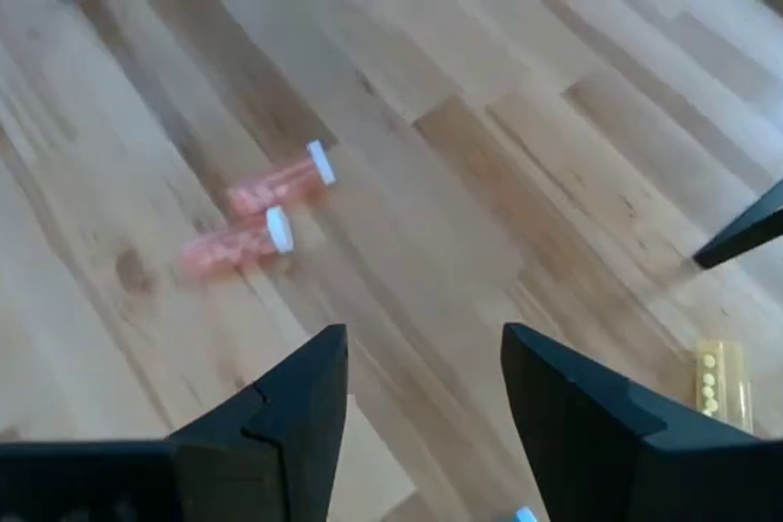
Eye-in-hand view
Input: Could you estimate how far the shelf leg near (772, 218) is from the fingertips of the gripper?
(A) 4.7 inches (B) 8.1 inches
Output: B
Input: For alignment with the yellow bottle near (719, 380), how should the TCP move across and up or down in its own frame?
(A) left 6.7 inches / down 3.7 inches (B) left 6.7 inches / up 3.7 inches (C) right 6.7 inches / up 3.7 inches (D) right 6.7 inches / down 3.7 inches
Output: D
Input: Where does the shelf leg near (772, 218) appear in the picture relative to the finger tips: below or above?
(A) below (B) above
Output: B
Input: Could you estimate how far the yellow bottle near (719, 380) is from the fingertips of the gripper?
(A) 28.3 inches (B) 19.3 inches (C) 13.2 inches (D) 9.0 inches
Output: D
